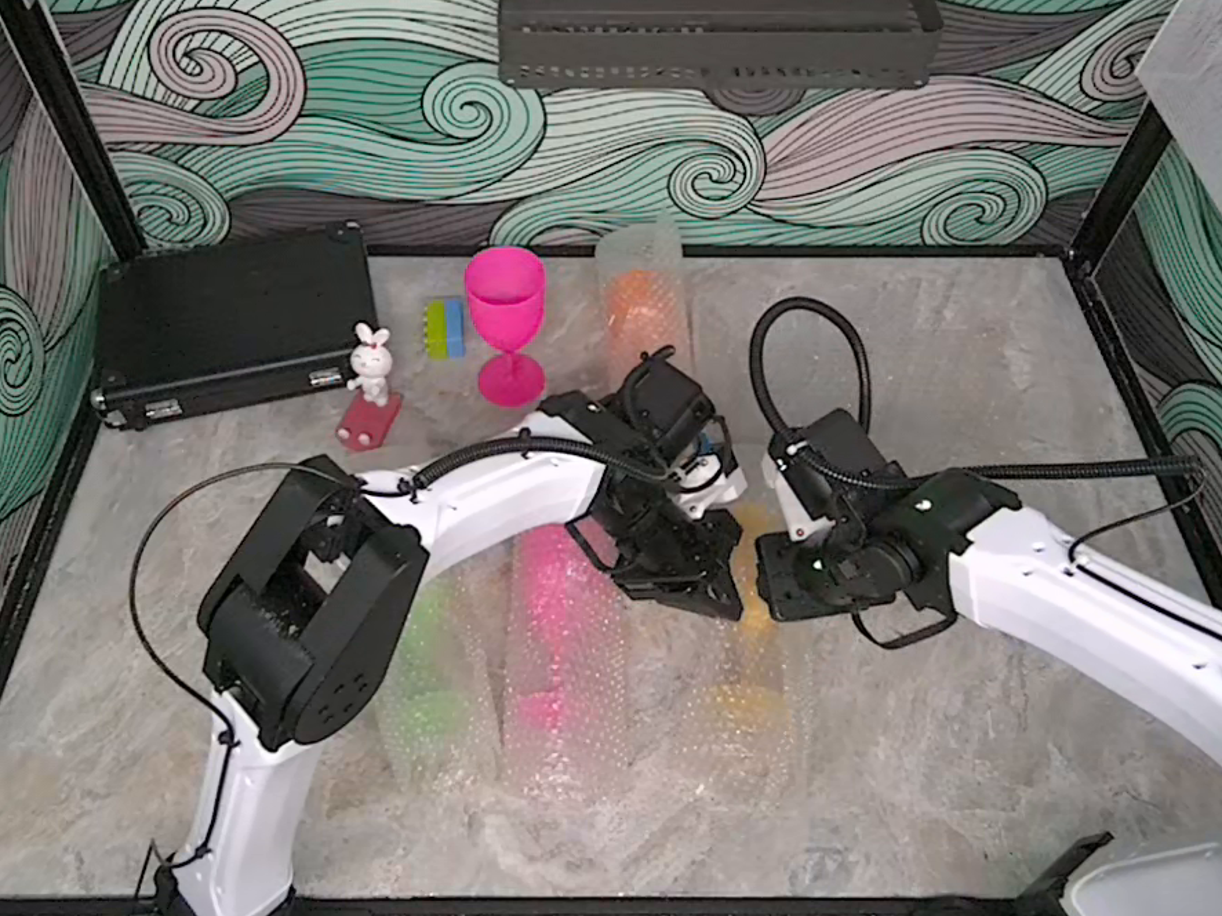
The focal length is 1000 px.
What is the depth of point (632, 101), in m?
1.10
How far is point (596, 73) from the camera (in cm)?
105.0
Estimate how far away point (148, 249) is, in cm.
126.8
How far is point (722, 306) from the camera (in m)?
1.18
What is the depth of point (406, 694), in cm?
79.0
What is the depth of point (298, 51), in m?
1.07
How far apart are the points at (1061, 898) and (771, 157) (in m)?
0.79
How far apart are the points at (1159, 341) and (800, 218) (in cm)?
42.5
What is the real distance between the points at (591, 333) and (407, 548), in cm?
65.4
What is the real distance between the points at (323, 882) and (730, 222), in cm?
82.8
